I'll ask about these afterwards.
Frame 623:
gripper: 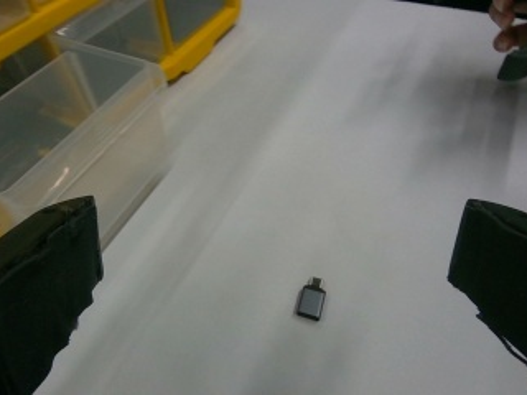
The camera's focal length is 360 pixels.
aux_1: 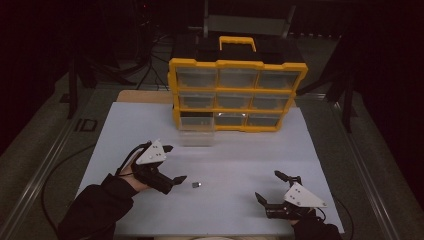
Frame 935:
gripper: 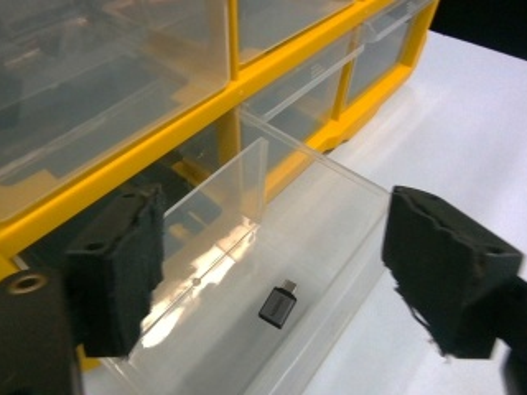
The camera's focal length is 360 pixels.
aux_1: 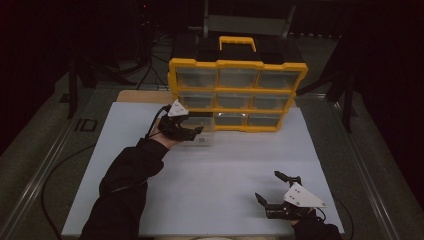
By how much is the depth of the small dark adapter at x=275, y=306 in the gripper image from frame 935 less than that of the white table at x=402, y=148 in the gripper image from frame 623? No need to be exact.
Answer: 114 mm.
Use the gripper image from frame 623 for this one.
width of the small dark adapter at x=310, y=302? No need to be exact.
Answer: About 16 mm.
